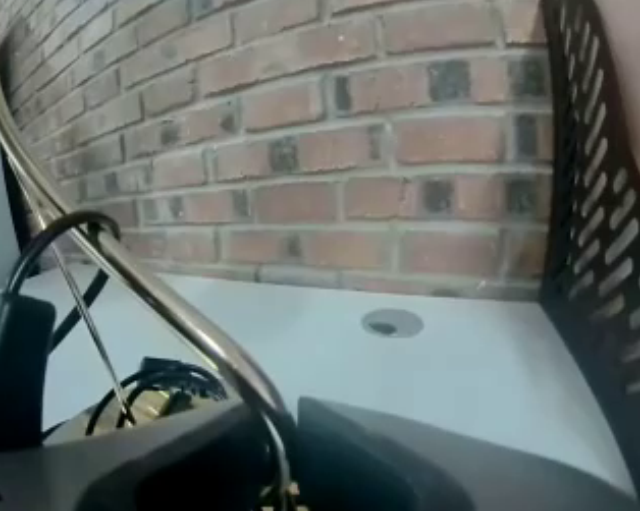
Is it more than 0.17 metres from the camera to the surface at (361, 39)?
Yep
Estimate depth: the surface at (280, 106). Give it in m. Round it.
0.34
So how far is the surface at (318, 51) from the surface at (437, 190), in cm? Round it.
20
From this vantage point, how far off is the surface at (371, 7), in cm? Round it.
28
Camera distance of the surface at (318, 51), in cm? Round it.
31
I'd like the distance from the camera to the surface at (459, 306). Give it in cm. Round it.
31
